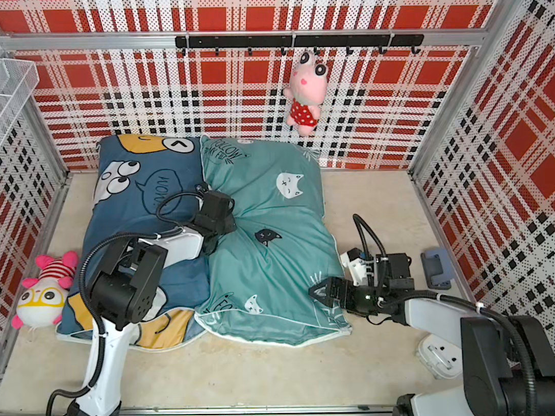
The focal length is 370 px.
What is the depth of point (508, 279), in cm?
87.7
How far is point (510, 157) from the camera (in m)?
0.868
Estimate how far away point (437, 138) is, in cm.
112.9
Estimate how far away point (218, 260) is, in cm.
91.3
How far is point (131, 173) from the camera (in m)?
1.016
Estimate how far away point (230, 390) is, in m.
0.818
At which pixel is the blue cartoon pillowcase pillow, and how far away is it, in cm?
(144, 183), 99.7 cm
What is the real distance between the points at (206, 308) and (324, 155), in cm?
68.6
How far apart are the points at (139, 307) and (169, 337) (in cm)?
34.0
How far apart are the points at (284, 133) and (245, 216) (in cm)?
33.2
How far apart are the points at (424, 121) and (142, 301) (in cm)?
100.5
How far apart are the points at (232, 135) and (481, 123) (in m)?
0.681
